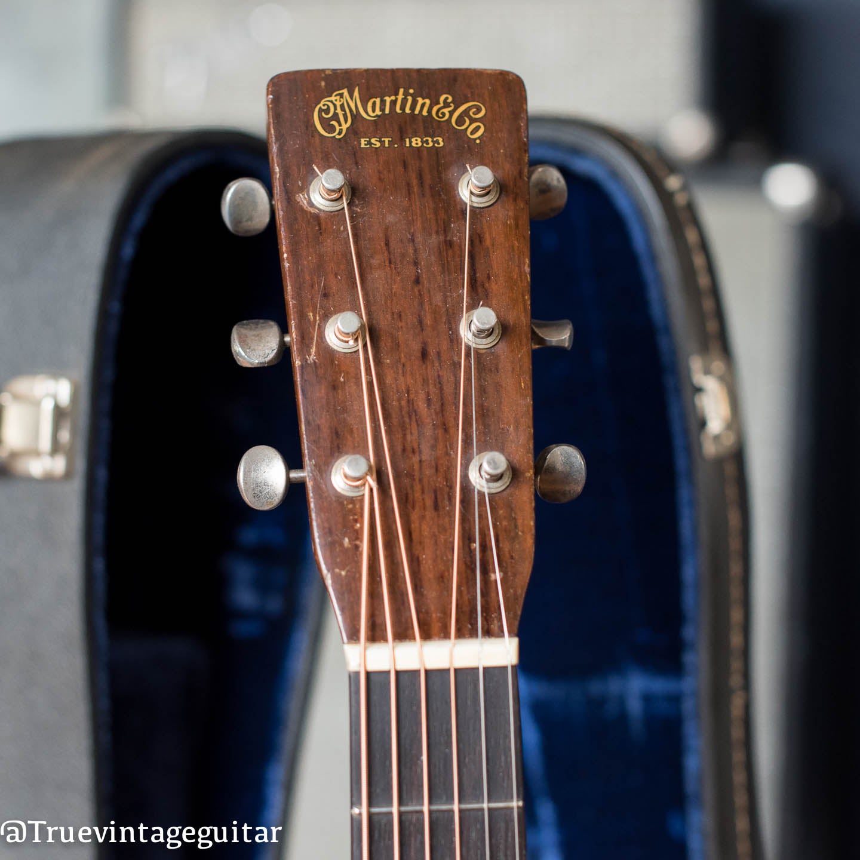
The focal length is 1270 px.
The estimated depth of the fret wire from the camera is 319 mm.
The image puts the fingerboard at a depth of 321 mm.
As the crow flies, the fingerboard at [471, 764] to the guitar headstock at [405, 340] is 108 mm.
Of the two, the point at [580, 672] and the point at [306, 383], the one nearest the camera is the point at [306, 383].
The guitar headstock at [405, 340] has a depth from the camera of 315 mm.
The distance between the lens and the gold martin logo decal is 315 mm.
